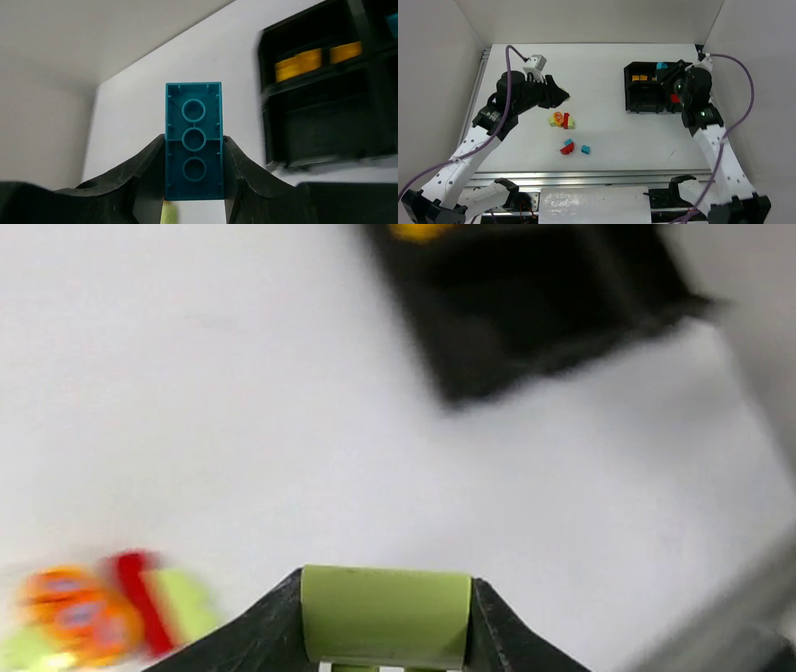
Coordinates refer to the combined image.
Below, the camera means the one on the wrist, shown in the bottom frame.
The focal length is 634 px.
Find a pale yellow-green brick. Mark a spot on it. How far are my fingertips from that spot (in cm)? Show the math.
Where the fingertips would meet: pixel (388, 587), depth: about 14.9 cm
Pale yellow-green brick: pixel (385, 616), depth: about 13.0 cm
Forward = object depth - fingertip depth = 13.0 - 14.9 = -1.9 cm
Right of the fingertips: about 0.0 cm
Down from the fingertips: about 0.4 cm
Straight-line distance = sqrt(forward^2 + right^2 + down^2) = sqrt((-1.9)^2 + 0.0^2 + 0.4^2) = 1.9 cm
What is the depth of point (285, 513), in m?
0.440
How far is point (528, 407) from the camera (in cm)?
56.3
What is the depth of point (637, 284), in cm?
67.2
